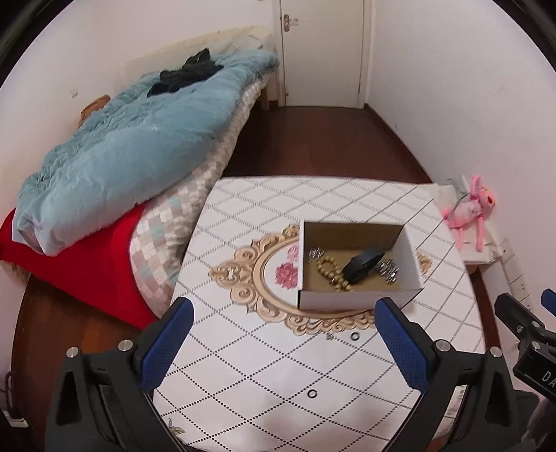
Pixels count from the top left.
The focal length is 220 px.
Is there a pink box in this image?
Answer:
no
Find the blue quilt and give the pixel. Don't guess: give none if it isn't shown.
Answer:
(130, 152)
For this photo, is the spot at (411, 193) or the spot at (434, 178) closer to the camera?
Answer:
the spot at (411, 193)
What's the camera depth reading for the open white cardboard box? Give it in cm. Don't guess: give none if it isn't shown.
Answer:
28 centimeters
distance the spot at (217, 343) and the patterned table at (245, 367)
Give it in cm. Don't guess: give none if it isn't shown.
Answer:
6 centimeters
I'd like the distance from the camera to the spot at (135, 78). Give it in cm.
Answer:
153 centimeters
